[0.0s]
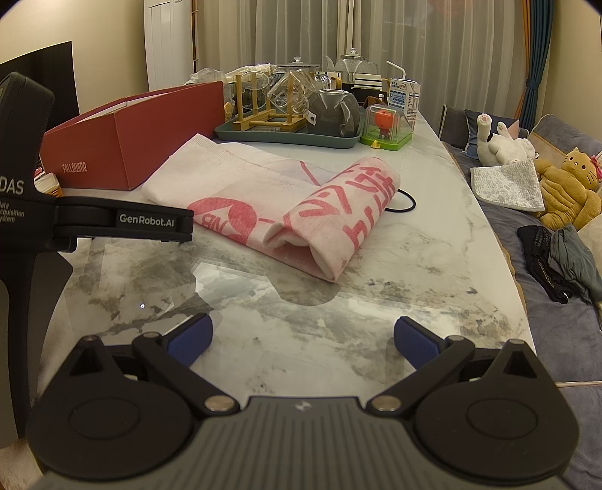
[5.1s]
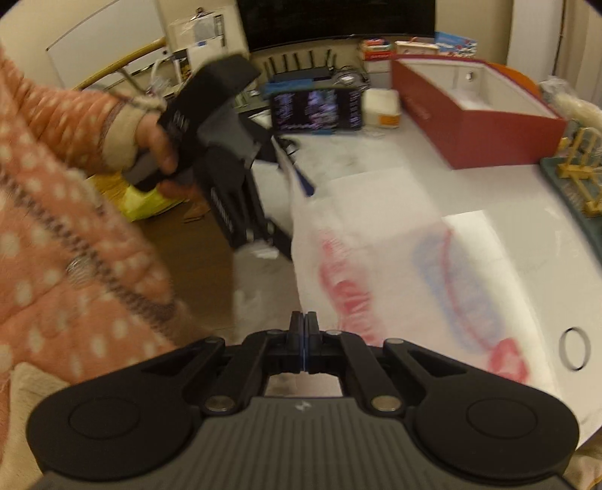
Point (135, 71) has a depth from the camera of 1.17 metres.
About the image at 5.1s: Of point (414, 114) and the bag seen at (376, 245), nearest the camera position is the bag seen at (376, 245).
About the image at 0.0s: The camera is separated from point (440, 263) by 0.19 metres.
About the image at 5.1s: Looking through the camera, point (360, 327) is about 0.25 metres away.
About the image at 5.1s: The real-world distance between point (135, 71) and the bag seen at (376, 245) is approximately 1.81 metres.
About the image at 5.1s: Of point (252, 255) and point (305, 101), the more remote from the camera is point (305, 101).
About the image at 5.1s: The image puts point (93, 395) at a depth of 0.05 metres.
